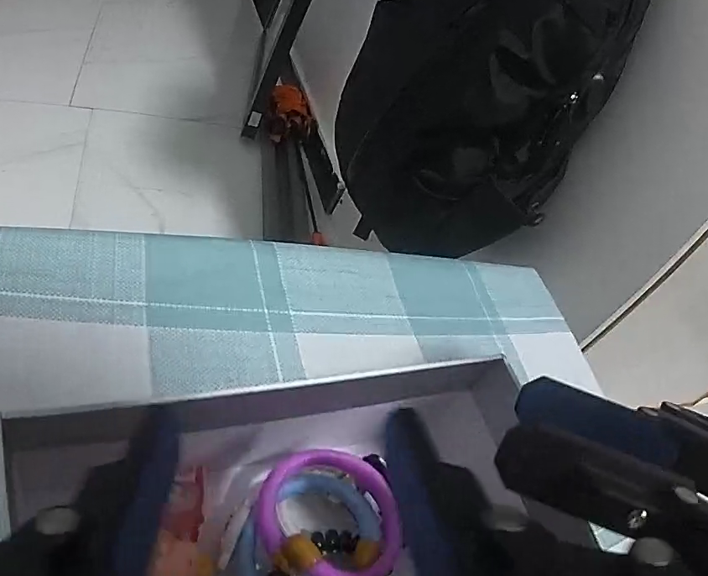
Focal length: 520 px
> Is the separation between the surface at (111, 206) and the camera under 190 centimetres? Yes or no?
Yes.
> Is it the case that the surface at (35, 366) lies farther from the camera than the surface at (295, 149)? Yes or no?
No.
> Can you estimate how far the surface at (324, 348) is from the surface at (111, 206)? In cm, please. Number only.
70.2
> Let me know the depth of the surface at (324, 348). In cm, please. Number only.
25.0
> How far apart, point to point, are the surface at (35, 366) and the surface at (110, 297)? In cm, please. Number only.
4.9
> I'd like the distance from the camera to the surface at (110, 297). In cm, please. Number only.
21.2
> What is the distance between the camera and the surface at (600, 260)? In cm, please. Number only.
48.1
